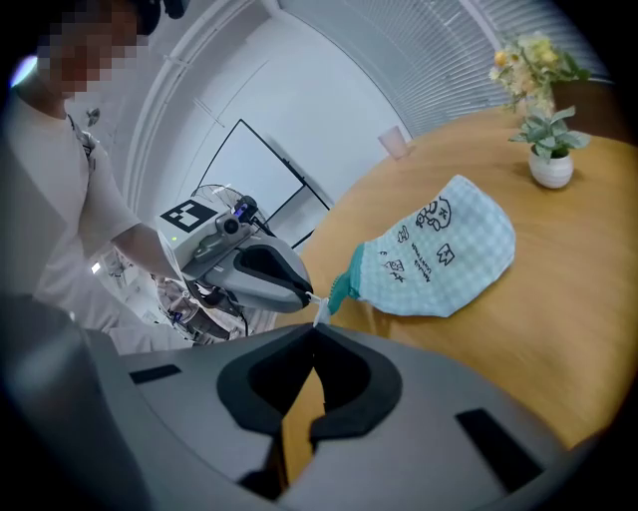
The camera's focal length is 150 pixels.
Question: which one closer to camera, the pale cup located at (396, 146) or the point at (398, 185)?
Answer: point at (398, 185)

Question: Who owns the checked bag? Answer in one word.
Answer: Unknown

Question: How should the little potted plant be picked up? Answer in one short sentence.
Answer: Grip it gently by its pot and keep it upright so the leaves aren't crushed.

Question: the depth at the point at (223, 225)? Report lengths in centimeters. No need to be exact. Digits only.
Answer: 16

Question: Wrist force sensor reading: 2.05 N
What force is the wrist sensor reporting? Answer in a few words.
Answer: 2.05 N

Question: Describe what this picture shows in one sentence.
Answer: Two grippers, one held by a person in a white shirt, are at the tied end of a light blue checked cloth bag on a wooden table with plants on it.

